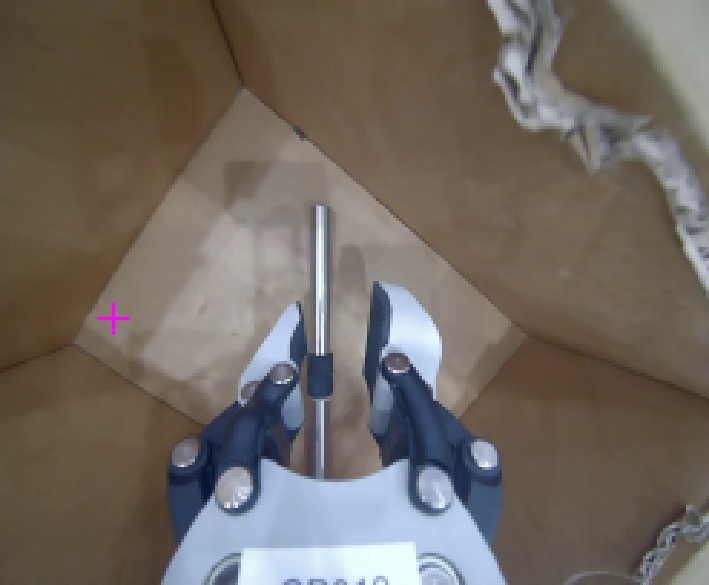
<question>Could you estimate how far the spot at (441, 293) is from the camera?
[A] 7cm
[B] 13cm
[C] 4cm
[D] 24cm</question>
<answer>D</answer>
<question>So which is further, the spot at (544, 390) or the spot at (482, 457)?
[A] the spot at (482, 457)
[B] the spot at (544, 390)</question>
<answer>B</answer>
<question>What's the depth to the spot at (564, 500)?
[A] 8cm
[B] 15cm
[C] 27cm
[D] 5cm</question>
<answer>B</answer>
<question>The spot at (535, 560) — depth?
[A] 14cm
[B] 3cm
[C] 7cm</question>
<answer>A</answer>
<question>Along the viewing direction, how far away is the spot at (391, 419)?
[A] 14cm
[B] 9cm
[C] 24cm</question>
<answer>B</answer>
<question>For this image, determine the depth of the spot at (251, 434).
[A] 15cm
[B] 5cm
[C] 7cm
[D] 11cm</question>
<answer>C</answer>
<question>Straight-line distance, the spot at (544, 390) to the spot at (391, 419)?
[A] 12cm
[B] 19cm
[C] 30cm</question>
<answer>B</answer>
